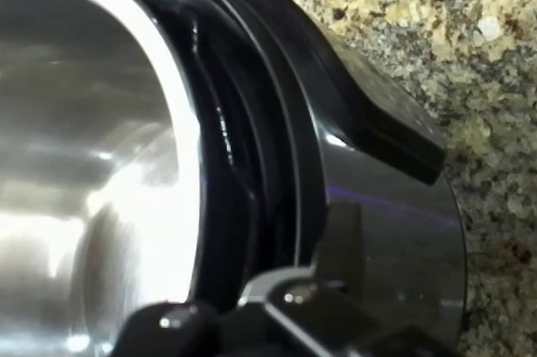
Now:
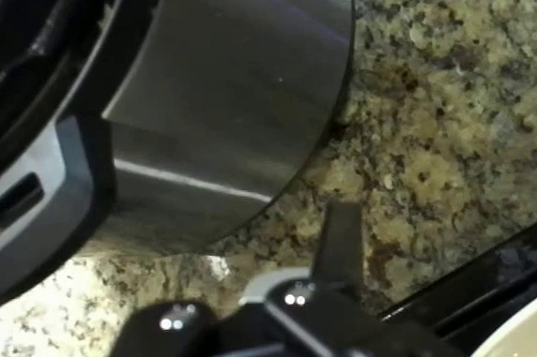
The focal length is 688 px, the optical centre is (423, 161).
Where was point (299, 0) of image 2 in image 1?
[416, 212]
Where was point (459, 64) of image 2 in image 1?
out of view
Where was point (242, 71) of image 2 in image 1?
[389, 302]
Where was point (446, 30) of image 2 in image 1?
out of view
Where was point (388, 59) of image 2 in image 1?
[493, 236]
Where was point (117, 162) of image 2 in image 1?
out of view
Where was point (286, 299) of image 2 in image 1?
on the gripper
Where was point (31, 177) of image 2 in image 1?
out of view
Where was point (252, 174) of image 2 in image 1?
out of view
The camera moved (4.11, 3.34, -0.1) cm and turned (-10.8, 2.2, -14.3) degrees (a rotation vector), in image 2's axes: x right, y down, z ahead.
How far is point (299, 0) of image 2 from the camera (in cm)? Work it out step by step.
Same point in image 1: (416, 212)
Lens distortion: small
Corrected for the turn = (416, 212) rotated by (10.8, -2.2, 14.3) degrees = (393, 77)
Shift in x = 393 - 299 = 94 px
Pixels from centre = 393 - 423 = -30 px
Depth = (focal length * move right - pixels from centre * move ahead) / shift = (688 * 4.11 - (-30) * (-0.1)) / 94 = (2827.68 - 3) / 94 = 2824.68 / 94 = 30.0 cm
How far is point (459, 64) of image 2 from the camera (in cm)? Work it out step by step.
Same point in image 1: out of view, so can't triangulate
Depth by eye: about 36.9 cm
